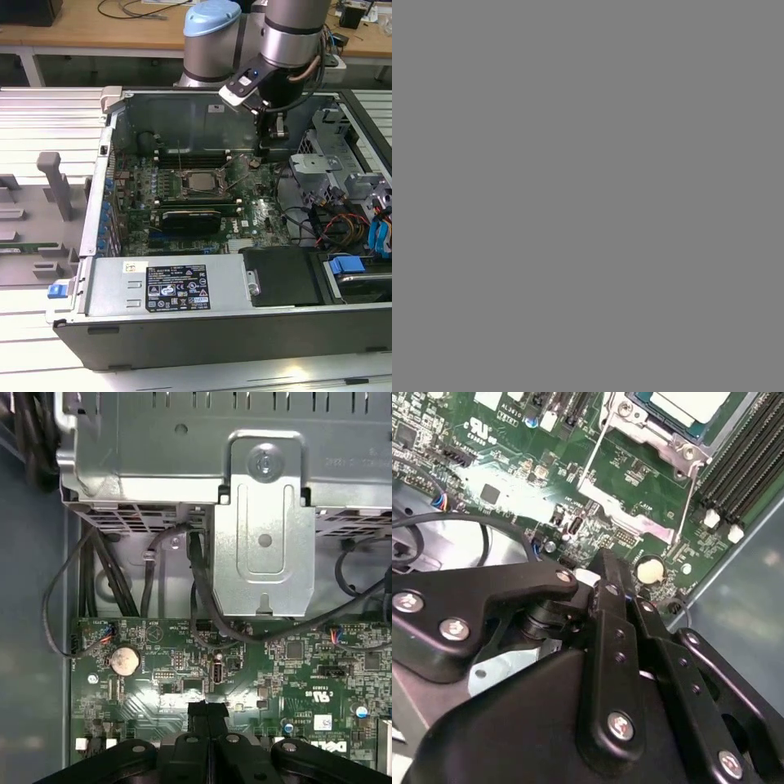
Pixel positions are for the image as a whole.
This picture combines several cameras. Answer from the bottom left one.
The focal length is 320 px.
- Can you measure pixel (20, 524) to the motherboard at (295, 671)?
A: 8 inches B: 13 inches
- A
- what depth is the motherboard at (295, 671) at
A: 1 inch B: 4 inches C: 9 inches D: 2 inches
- C
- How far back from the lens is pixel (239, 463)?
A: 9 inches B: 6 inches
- B
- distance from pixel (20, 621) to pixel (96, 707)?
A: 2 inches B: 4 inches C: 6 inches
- B
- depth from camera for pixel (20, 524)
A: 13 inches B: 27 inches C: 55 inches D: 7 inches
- D
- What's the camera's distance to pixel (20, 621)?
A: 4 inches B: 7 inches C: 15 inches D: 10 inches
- B
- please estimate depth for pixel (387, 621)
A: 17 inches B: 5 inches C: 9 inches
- C
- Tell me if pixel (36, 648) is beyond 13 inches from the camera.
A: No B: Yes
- A
